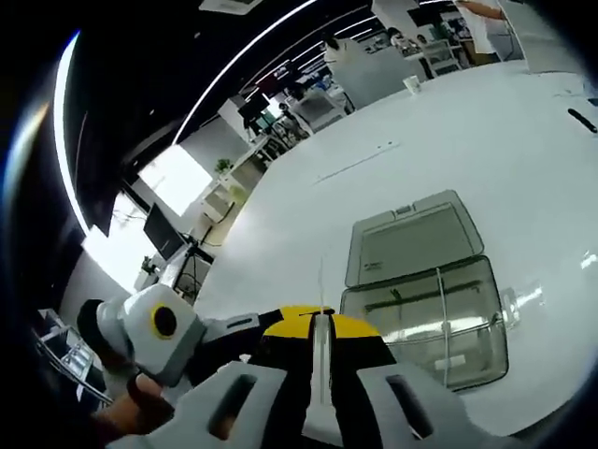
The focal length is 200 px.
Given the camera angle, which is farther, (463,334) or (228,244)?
(228,244)

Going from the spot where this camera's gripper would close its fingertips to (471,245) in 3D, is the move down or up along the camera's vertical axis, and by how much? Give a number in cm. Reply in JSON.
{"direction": "up", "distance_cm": 3.7}

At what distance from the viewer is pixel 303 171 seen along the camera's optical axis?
0.725 m

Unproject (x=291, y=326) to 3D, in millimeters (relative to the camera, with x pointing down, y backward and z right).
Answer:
(51, -92, -12)

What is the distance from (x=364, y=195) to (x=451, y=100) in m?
0.481

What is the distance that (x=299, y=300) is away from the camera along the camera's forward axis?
31.4 cm

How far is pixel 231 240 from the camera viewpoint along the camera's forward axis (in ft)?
2.420

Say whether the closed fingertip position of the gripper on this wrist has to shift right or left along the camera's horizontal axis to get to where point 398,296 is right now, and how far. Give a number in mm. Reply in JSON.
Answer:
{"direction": "right", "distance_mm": 86}

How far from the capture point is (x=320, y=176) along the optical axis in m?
0.591

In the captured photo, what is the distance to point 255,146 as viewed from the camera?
3924mm

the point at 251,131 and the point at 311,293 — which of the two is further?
the point at 251,131

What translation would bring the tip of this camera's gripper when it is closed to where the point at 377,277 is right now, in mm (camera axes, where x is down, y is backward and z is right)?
(2, -93, 63)

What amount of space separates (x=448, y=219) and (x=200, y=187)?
549.4 cm

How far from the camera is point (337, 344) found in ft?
0.252

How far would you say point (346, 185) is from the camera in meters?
0.463

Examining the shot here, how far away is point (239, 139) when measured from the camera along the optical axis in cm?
583.5

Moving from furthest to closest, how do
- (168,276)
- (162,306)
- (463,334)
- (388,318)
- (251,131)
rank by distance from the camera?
(251,131) → (168,276) → (388,318) → (463,334) → (162,306)

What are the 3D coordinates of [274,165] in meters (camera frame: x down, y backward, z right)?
(-0.389, -1.152, -0.249)

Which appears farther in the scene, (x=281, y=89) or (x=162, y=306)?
(x=281, y=89)

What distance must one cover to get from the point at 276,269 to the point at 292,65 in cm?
296.8

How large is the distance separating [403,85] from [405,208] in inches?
42.15

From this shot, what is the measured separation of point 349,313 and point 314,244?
0.197 meters

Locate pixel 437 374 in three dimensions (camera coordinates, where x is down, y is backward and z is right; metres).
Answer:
(0.143, -0.125, 0.120)

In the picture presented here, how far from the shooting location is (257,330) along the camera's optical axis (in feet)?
0.522

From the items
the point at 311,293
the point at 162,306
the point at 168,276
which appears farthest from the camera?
the point at 168,276

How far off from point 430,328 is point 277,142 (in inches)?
179.97

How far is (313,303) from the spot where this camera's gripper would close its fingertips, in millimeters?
176
